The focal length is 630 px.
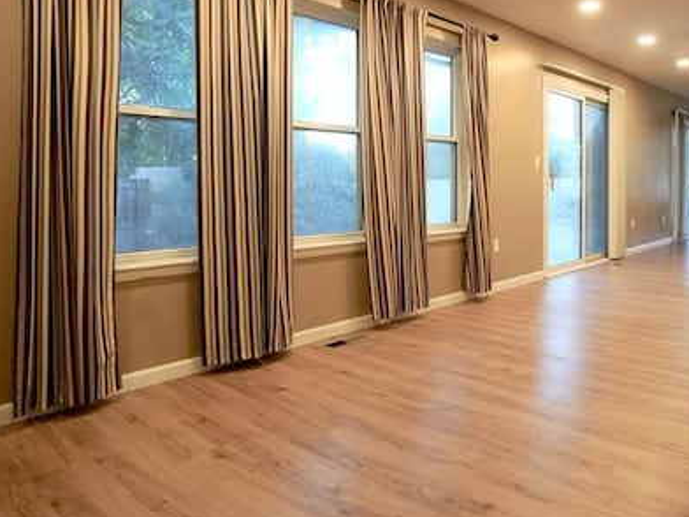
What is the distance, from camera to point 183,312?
347 centimetres

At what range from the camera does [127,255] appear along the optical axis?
3.31 metres

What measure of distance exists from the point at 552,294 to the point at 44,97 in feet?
13.8

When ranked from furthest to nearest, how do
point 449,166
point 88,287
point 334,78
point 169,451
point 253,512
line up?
point 449,166
point 334,78
point 88,287
point 169,451
point 253,512

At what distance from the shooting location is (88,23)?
9.56 ft

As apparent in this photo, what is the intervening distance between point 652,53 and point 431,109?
3.48 meters

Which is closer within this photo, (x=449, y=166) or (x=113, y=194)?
(x=113, y=194)

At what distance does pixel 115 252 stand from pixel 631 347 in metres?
2.91

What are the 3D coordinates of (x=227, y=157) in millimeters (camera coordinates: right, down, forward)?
(-606, -538, 3449)

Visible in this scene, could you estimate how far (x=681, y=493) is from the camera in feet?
6.20

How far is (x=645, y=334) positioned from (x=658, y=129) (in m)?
6.43

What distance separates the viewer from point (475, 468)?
85.8 inches

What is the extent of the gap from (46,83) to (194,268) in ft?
3.67

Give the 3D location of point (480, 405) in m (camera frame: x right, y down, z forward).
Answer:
(0.62, 0.67, 2.81)

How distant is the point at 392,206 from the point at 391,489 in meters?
2.59

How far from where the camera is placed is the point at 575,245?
733cm

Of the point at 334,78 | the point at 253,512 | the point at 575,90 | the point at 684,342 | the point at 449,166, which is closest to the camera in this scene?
the point at 253,512

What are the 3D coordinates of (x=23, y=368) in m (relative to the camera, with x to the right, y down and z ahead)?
(-1.33, 0.46, 2.87)

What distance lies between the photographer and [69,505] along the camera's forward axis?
2.13 metres

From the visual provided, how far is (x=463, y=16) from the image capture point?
5.14 m

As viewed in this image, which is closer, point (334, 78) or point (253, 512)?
point (253, 512)

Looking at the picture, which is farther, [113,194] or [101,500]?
[113,194]

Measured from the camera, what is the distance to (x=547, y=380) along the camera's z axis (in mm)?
3097
